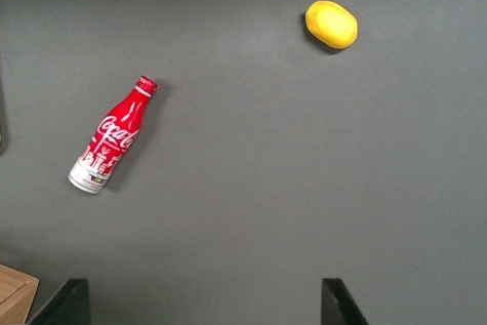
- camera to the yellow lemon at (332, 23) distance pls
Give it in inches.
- Roughly 23in.
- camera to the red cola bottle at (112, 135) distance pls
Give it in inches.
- Roughly 23in.
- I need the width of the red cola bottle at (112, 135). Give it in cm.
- 5cm, roughly.
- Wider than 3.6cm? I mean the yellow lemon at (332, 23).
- Yes
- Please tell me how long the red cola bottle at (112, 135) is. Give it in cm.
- Somewhere around 20cm.
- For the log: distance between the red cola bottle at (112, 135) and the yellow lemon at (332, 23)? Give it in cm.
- Just about 37cm.
